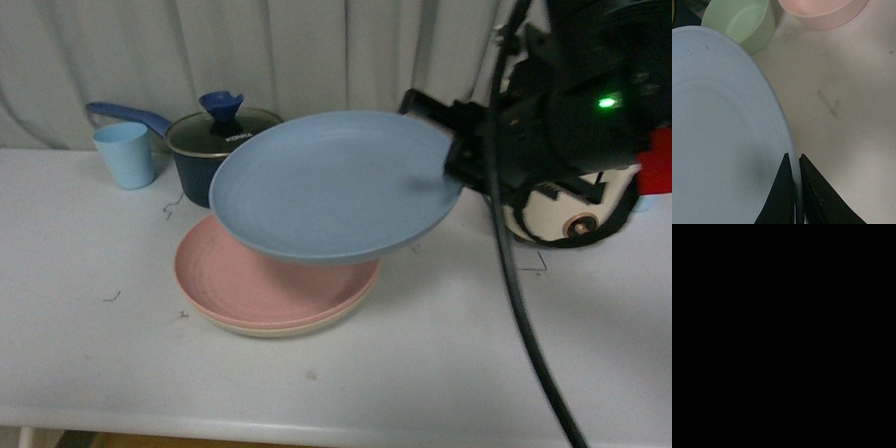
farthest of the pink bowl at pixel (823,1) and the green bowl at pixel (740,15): The green bowl
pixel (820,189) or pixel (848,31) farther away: Pixel (848,31)
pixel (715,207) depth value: 0.129 m
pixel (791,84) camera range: 0.284 m
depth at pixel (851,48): 0.260 m
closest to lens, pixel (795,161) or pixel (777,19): Pixel (795,161)
